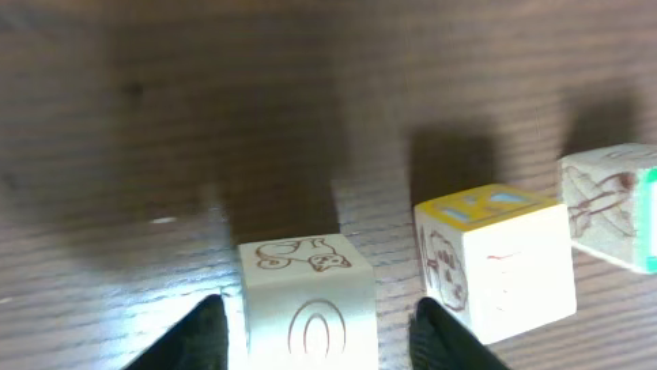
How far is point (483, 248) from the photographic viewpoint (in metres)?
0.109

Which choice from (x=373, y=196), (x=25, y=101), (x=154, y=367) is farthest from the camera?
(x=373, y=196)

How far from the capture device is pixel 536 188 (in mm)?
146

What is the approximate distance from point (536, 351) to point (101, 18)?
171mm

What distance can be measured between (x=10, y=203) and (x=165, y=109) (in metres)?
0.045

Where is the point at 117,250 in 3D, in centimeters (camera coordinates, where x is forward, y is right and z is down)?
(11.8, -5.6, 1.8)

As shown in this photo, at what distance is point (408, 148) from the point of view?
0.133 metres

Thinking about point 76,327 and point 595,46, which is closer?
point 76,327

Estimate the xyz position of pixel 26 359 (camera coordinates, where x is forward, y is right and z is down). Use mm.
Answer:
(117, -80, 46)

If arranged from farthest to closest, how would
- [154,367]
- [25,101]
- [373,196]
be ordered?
[373,196]
[25,101]
[154,367]

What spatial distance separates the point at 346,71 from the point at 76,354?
4.22 inches

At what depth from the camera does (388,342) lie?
14.2 centimetres

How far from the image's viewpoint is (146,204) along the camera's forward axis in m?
0.117

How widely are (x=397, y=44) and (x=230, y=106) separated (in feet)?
0.168

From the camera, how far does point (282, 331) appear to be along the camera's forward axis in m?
0.100

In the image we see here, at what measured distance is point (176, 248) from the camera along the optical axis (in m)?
0.121

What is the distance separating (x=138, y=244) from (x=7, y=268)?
1.27 inches

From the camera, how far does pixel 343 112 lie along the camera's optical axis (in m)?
0.126

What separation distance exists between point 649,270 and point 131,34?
5.96 inches

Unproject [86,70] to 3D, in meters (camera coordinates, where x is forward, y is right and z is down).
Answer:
(0.108, -0.061, -0.029)

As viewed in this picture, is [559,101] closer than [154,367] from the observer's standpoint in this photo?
No

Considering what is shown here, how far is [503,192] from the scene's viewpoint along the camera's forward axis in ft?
0.431

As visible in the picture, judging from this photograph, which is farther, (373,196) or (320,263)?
(373,196)
